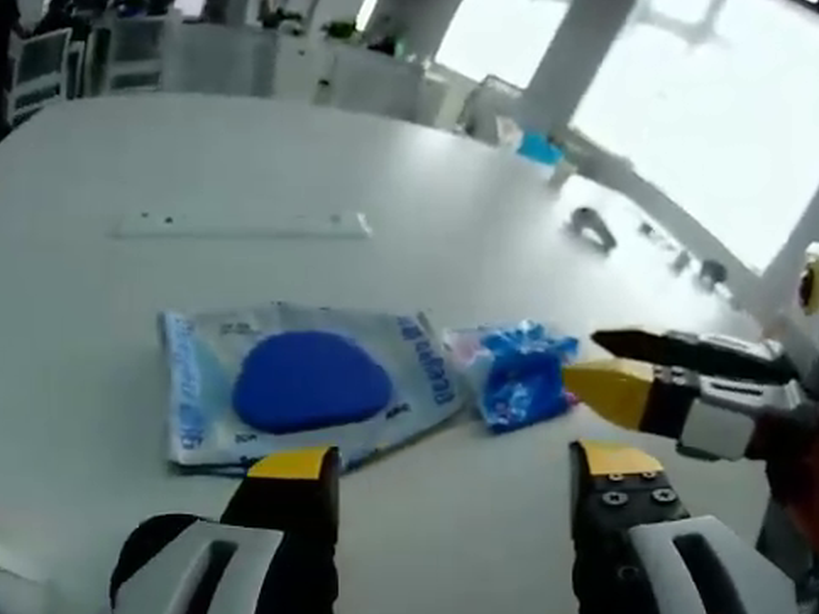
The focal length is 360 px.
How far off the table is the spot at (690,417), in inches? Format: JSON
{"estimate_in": 6.0}
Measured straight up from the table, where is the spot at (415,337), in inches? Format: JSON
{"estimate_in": 0.7}
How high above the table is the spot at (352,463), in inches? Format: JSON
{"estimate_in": 0.0}
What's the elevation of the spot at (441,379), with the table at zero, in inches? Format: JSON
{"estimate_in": 0.7}
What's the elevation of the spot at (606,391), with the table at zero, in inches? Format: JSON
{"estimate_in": 5.2}
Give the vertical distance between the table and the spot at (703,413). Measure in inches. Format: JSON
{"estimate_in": 6.2}
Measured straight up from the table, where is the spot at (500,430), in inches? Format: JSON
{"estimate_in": 0.0}
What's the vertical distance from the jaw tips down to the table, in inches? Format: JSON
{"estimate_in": 4.4}
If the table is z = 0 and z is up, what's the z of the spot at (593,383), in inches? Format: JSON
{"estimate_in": 5.1}
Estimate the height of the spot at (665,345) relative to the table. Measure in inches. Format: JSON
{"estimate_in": 5.6}
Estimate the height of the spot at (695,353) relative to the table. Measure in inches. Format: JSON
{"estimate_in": 6.0}
